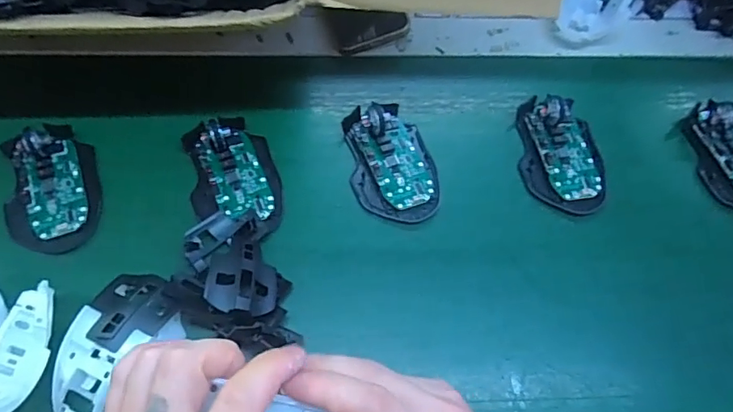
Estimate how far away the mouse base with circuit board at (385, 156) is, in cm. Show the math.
Opposite edges: (392, 103), (392, 221)
True size ≈ 10.3 cm
Apparent size = 221 - 103 = 118 px
Focal length ≈ 500 px
Depth = focal length × true size / apparent size = 500 × 10.3 / 118 = 43.6 cm
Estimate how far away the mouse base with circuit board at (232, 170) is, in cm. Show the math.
Opposite edges: (201, 122), (267, 237)
True size ≈ 11.2 cm
Apparent size = √((267 - 201)² + (237 - 122)²) = 133 px
Depth = focal length × true size / apparent size = 500 × 11.2 / 133 = 42.1 cm
